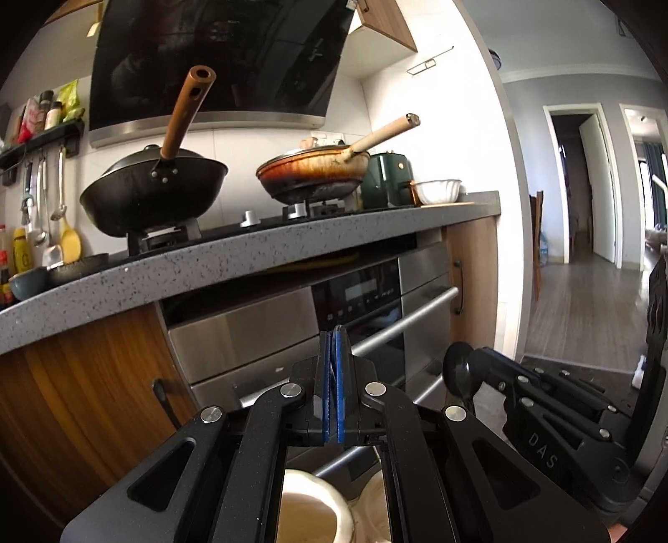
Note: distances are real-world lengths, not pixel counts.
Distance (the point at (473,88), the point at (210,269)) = 108.2 centimetres
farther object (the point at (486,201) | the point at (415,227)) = The point at (486,201)
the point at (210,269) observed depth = 24.6 centimetres
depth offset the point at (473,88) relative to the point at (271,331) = 36.5 centimetres
